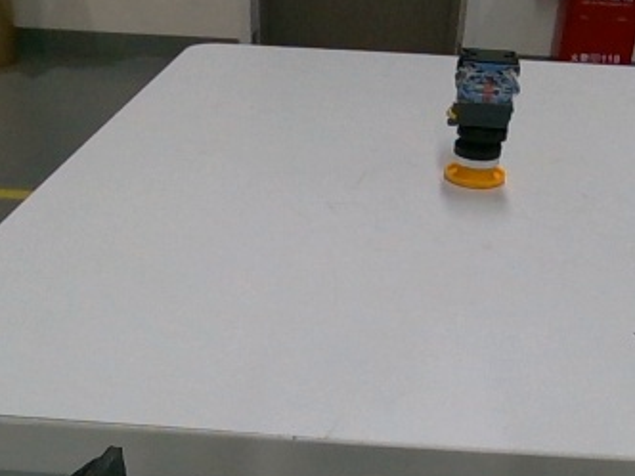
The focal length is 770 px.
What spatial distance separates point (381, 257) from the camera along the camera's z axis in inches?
15.77

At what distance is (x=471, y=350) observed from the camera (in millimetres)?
320

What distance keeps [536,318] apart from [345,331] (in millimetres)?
90

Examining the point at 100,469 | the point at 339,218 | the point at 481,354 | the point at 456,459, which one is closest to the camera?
the point at 100,469

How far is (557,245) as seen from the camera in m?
0.42

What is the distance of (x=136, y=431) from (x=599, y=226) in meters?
0.30

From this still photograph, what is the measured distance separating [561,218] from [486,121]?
0.257ft

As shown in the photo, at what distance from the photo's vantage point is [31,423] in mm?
275

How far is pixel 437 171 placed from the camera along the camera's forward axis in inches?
20.35

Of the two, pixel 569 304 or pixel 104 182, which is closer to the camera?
pixel 569 304

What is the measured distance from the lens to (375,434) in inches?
10.50

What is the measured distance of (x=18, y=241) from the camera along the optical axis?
0.41 m

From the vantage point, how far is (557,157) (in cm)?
54.7

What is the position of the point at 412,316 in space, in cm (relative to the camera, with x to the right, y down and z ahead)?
(4.3, 3.6, 34.5)

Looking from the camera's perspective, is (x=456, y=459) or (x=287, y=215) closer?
(x=456, y=459)

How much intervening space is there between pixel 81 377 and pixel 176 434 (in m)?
0.05

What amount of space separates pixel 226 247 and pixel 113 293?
6.9cm

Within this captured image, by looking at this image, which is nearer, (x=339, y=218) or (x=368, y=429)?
(x=368, y=429)

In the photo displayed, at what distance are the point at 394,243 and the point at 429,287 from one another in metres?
0.05

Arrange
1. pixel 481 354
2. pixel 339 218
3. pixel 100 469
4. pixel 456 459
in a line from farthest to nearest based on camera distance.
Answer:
pixel 339 218 → pixel 481 354 → pixel 456 459 → pixel 100 469

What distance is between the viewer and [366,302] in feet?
1.17

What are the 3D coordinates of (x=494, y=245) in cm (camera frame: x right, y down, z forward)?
(9.7, 0.4, 41.5)

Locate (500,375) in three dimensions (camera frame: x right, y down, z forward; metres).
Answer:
(0.074, 0.056, 0.302)
